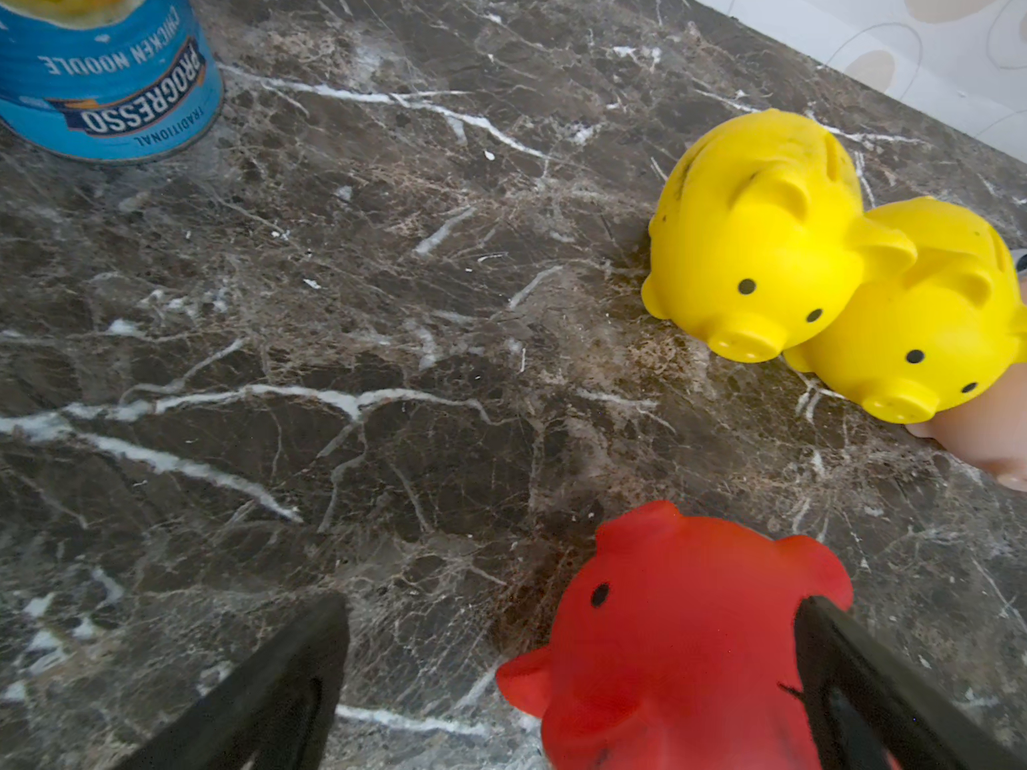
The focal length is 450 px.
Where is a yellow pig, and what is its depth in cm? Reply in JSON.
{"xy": [766, 243], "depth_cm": 19.0}
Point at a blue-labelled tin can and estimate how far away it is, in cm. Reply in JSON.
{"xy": [82, 51], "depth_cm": 15.7}
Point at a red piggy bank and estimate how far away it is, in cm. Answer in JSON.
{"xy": [660, 682], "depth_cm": 12.0}
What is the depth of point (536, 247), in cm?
25.6
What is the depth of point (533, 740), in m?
0.184
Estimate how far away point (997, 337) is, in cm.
21.5
